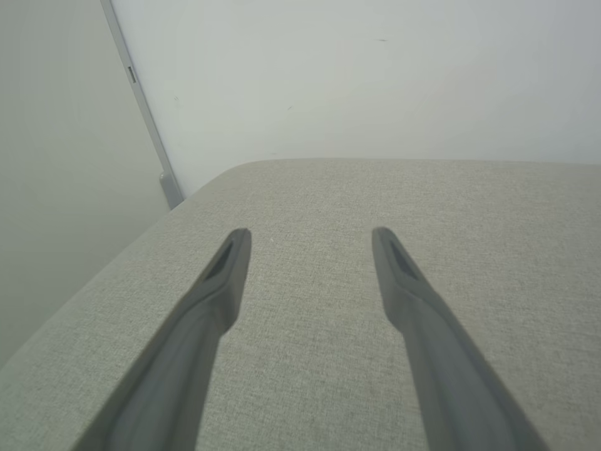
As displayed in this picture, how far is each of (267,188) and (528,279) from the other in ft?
1.092

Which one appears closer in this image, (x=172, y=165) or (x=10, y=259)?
(x=10, y=259)

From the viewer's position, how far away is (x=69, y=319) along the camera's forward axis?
12.10 inches

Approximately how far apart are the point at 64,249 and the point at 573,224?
885 mm

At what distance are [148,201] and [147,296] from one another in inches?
26.45

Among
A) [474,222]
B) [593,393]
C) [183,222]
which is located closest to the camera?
[593,393]

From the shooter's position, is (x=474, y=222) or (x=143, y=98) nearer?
(x=474, y=222)

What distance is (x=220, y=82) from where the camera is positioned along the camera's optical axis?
0.729 m

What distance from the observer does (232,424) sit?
0.196 m

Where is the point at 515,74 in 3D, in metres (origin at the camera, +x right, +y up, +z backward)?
(0.391, 0.275, -0.507)

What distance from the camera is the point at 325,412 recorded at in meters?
0.189

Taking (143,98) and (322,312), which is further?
(143,98)

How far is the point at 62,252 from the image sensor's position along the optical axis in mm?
688

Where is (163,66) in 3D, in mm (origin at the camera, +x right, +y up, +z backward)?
(-336, 392, -759)

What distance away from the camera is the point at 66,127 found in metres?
0.657

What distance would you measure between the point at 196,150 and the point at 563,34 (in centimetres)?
85.6

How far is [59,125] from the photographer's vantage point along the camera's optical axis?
644 mm

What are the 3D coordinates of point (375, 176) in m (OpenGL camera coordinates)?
(0.109, 0.070, -0.430)

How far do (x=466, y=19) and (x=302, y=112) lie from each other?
364mm

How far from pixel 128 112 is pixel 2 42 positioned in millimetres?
282

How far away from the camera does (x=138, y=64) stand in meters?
0.781

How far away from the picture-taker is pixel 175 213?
0.452 metres

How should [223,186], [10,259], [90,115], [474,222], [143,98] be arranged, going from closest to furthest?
[474,222]
[223,186]
[10,259]
[90,115]
[143,98]
